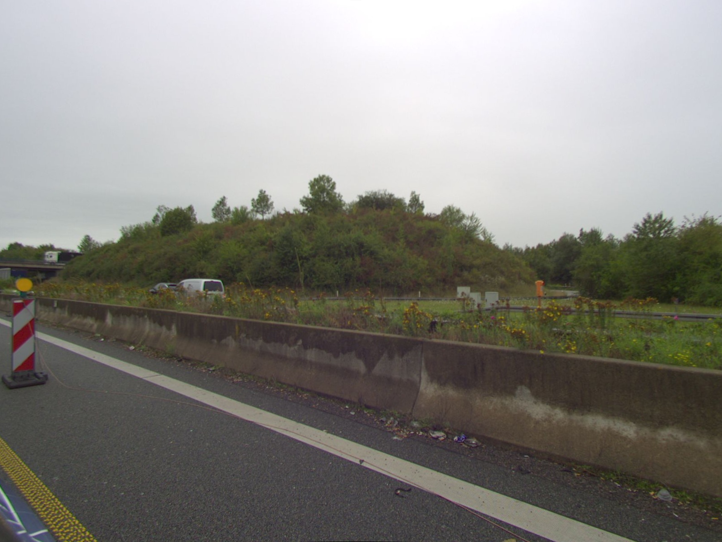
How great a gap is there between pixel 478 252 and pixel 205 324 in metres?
66.6

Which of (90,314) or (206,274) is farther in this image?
(206,274)

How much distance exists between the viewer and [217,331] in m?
7.49

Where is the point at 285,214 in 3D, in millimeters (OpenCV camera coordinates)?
(-13094, -9499, 78015)

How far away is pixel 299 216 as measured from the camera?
76.3 metres

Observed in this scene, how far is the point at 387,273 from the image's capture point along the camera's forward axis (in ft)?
193

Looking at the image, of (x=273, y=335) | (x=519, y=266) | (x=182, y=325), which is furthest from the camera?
(x=519, y=266)

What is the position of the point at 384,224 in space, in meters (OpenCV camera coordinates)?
(3.60, -6.91, 69.15)

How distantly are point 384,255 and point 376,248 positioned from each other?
1.60 meters

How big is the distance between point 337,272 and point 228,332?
49.9m

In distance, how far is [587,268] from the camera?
45.7 meters

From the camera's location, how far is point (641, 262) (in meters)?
36.2

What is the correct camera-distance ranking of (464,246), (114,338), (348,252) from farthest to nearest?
(464,246), (348,252), (114,338)

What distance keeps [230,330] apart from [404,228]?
62.7 m

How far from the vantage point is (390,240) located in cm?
6799

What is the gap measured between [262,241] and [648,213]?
46.9 meters

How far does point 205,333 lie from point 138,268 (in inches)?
3125

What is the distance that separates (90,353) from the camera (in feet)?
29.4

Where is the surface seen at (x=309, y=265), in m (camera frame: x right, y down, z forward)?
(-6.57, -0.71, 57.45)

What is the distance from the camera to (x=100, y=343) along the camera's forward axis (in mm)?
10412

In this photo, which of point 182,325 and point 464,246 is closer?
point 182,325

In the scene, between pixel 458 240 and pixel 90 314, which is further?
pixel 458 240

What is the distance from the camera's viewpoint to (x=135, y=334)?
32.6 feet
